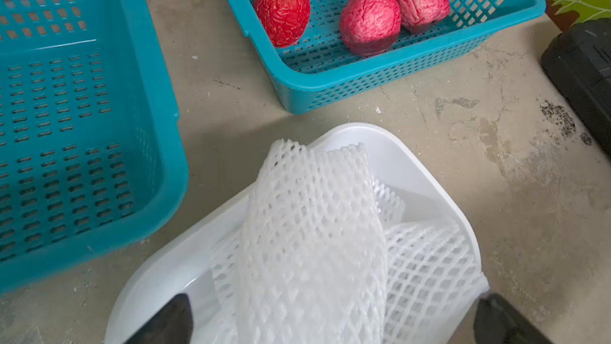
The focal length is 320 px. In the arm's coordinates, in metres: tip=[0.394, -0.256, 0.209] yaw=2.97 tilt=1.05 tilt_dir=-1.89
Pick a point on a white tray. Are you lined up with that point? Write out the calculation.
White tray: pixel (382, 145)
Spot straight below the gripper: (275, 335)
Gap right in the picture: about 0.077 m
Gap up in the picture: about 0.138 m
Picture right, in the arm's axes = (cos(yaw), sin(yaw)) = (cos(2.97), sin(2.97)) = (-0.985, 0.171)
Picture up, in the arm's axes = (-sin(yaw), cos(yaw)) = (-0.171, -0.985)
Move = gap right * picture right + gap up * picture up = 0.077 * (-0.985, 0.171) + 0.138 * (-0.171, -0.985) = (-0.099, -0.123) m
New position = tip + move = (0.394, -0.256) + (-0.099, -0.123) = (0.295, -0.379) m
Length of the move = sqrt((-0.099)^2 + (-0.123)^2) = 0.158 m
Lined up (within 0.02 m)? 0.158 >= 0.02, so no
